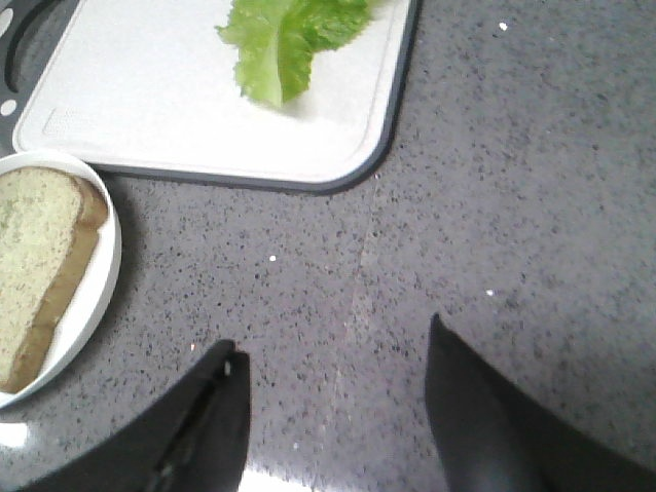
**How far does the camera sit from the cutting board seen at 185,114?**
Its depth is about 14.4 inches.

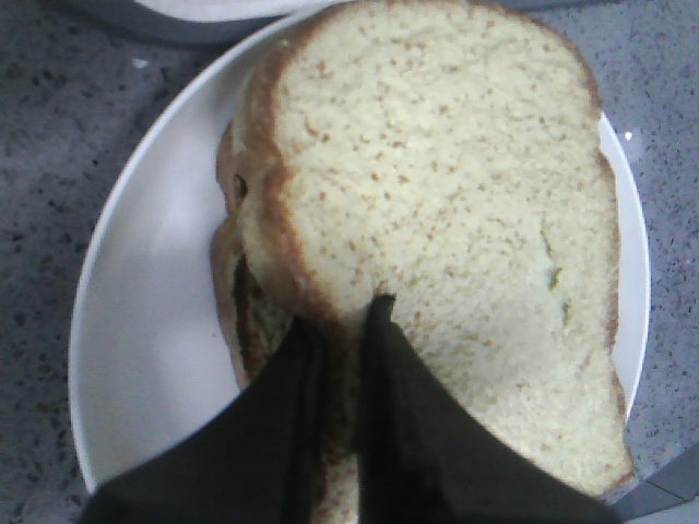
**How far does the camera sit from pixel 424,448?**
Its depth is about 2.8 inches.

